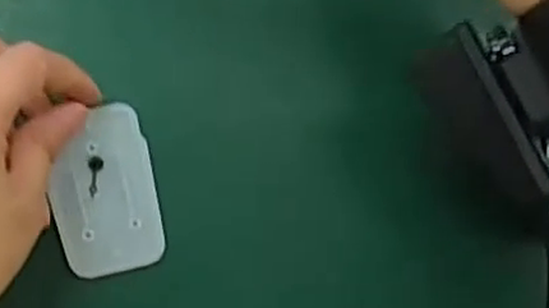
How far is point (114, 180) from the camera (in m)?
0.350
